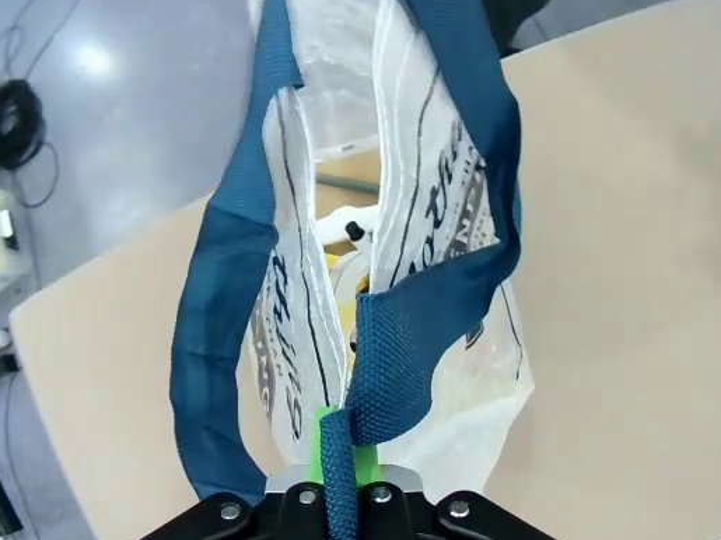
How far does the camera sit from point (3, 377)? 143.6 cm
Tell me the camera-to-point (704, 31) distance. 44.4 cm
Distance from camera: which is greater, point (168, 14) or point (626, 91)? point (168, 14)
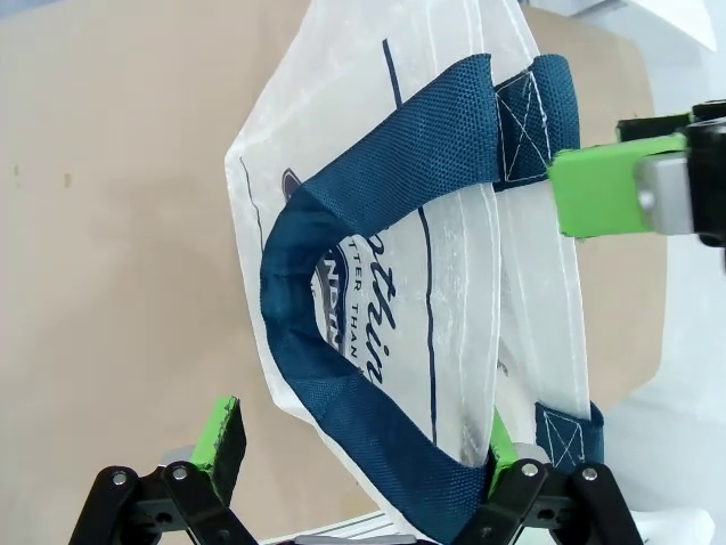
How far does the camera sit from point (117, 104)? 31.1 cm
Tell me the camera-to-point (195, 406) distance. 35.9 cm
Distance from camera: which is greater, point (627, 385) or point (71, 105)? point (627, 385)
